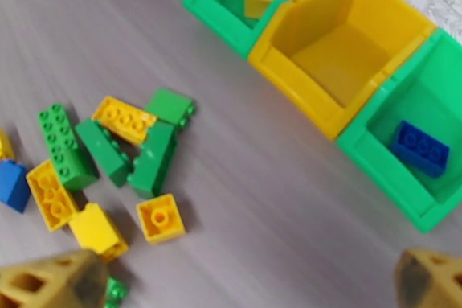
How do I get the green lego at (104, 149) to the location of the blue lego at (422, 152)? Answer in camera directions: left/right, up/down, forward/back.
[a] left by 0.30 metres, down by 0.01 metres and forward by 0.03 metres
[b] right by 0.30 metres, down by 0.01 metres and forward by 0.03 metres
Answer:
[b]
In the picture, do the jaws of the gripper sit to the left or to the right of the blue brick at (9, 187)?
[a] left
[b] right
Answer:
[b]
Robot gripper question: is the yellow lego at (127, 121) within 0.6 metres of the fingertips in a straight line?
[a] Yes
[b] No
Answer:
[a]
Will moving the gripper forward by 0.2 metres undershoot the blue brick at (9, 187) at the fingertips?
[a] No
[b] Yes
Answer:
[a]
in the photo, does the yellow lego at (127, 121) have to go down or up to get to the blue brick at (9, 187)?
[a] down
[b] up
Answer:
[a]
